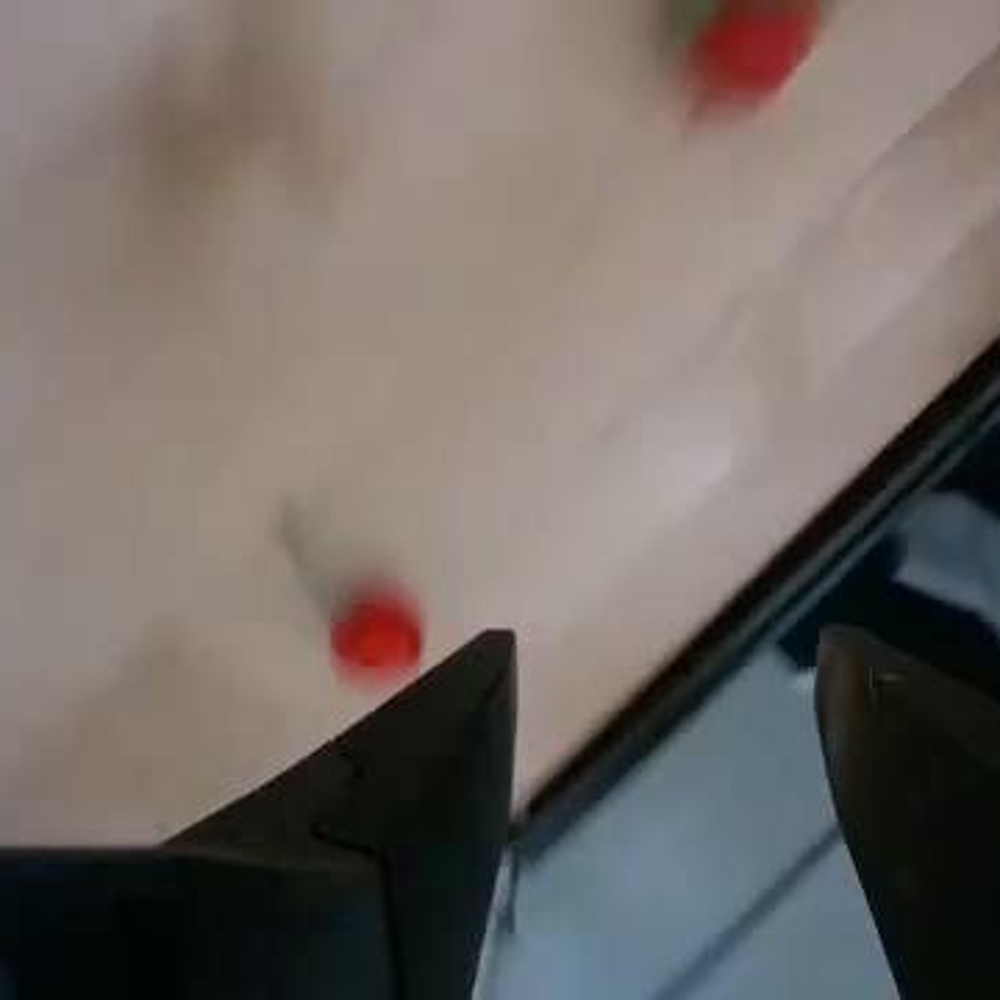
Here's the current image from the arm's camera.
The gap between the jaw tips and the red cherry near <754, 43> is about 16.7 centimeters.
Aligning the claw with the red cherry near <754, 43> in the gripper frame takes 3.5 centimeters to the right and 8.7 centimeters up.
